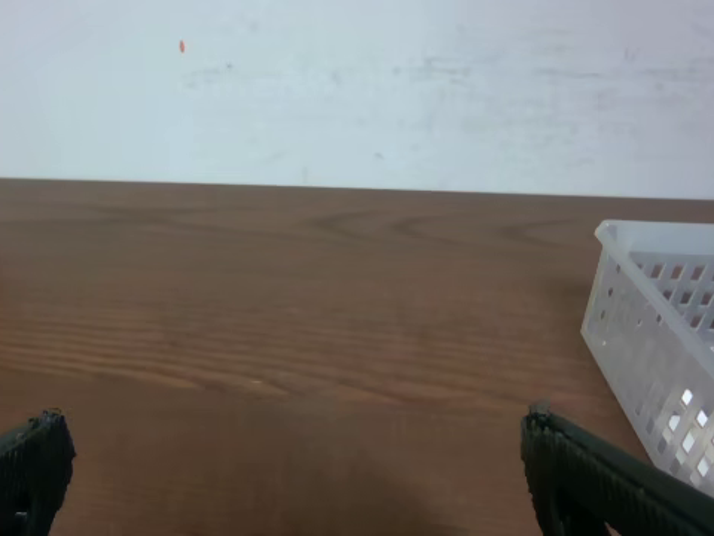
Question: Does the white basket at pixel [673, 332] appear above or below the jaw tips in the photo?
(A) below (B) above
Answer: B

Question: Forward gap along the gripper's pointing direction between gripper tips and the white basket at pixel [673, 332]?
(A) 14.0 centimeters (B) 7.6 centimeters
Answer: A

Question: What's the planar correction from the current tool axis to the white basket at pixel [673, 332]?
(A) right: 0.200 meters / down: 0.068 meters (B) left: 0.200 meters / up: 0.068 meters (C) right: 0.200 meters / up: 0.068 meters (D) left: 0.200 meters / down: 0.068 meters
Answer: A

